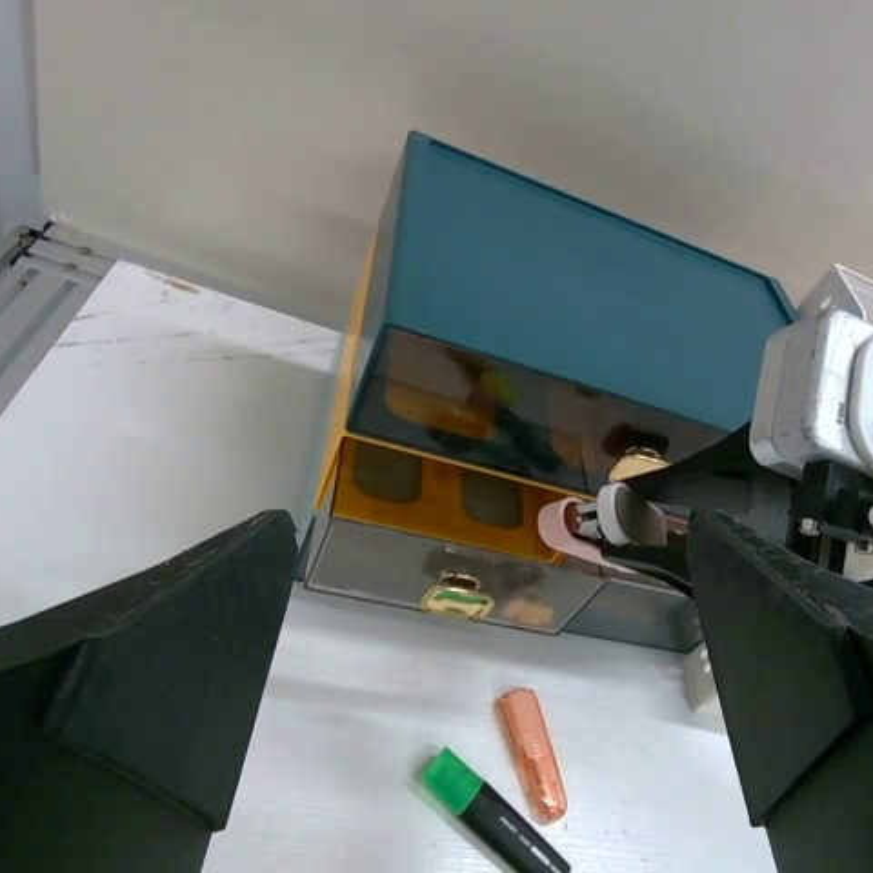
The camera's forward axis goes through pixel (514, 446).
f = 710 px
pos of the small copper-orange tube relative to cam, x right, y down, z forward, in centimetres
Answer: 0.3, 17.7, 48.0
